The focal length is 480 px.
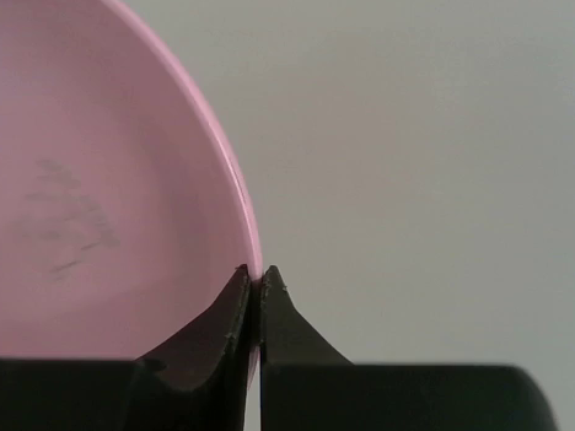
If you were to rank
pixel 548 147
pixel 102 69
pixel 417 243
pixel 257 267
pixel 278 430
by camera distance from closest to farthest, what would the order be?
pixel 278 430 → pixel 257 267 → pixel 102 69 → pixel 548 147 → pixel 417 243

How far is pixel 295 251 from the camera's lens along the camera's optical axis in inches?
14.19

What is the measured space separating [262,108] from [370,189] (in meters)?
0.10

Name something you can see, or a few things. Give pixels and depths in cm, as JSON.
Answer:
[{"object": "pink plate", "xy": [33, 165], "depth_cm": 18.8}]

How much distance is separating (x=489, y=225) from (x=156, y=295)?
0.21 metres

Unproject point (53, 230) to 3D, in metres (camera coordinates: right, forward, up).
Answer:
(-0.095, 0.192, -0.006)

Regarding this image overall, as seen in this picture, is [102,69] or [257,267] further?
[102,69]

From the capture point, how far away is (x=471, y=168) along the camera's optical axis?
0.29 meters

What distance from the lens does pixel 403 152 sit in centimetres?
30.7

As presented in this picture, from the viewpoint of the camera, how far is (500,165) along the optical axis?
0.934ft

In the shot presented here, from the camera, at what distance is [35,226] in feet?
0.64

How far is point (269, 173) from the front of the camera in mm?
352

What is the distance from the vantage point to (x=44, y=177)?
187 mm

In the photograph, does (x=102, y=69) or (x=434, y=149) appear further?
(x=434, y=149)

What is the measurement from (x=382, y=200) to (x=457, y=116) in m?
0.07

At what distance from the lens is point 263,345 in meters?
0.09

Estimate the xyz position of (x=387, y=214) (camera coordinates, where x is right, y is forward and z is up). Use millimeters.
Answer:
(67, 322, 1)

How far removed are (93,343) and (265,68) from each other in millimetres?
216
